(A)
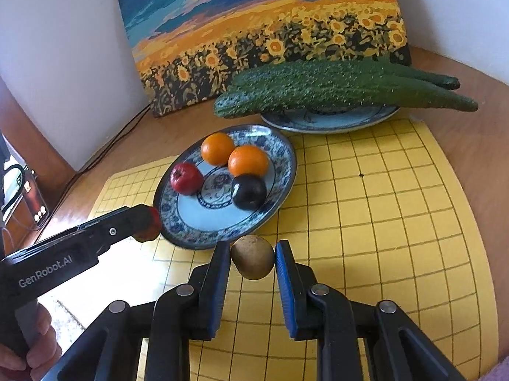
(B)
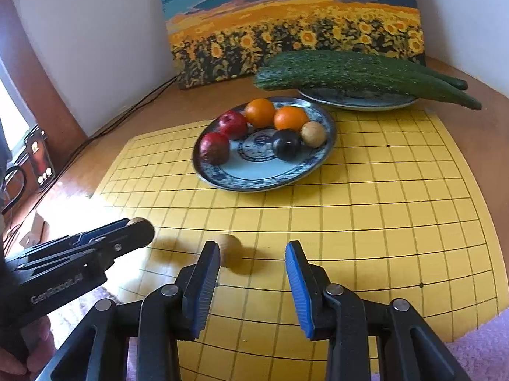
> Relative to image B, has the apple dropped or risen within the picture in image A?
dropped
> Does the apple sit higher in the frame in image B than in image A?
yes
